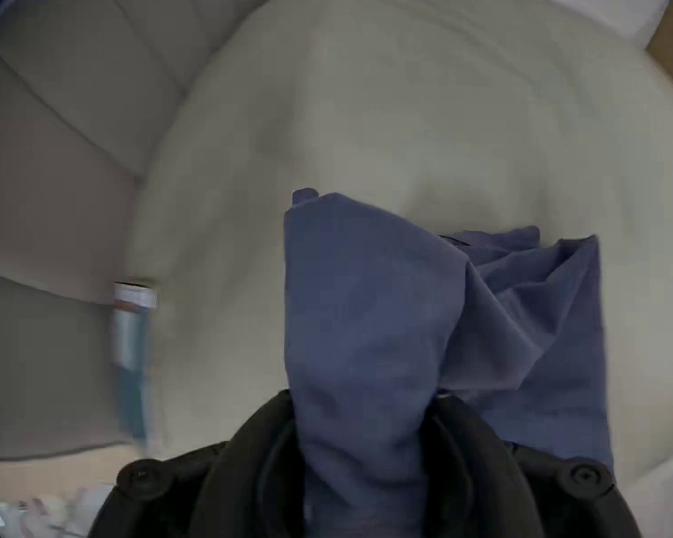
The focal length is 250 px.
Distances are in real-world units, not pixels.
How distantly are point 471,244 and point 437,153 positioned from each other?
0.249 feet

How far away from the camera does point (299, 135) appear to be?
0.198m

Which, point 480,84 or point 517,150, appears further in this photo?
point 480,84

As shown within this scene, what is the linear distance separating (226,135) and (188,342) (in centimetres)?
19.4

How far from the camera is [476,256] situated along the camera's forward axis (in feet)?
0.462

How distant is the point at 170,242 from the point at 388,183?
0.196 metres

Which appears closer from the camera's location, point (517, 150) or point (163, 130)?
point (517, 150)

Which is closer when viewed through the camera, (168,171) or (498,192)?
(498,192)

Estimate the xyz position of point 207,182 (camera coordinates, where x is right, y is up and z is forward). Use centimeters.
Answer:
(-12.0, 8.0, 21.0)

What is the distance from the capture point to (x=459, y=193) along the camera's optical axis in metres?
0.159

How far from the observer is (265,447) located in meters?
0.061

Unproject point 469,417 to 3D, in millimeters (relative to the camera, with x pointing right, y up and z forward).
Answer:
(43, -50, 68)

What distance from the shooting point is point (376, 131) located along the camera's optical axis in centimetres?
18.3

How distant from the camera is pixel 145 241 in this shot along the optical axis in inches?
8.51

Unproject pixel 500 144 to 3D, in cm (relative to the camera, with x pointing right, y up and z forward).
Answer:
(12.8, 10.2, 16.0)

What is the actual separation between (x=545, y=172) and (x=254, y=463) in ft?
0.811

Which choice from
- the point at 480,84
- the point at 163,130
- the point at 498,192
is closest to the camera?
the point at 498,192

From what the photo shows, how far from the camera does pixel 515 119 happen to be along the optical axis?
0.162 meters

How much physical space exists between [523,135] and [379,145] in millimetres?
127

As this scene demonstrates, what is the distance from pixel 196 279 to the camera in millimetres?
188

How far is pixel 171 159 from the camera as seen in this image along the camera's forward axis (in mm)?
236

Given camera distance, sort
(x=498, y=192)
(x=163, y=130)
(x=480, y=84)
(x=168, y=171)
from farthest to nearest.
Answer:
(x=163, y=130), (x=168, y=171), (x=480, y=84), (x=498, y=192)

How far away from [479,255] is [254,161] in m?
0.190
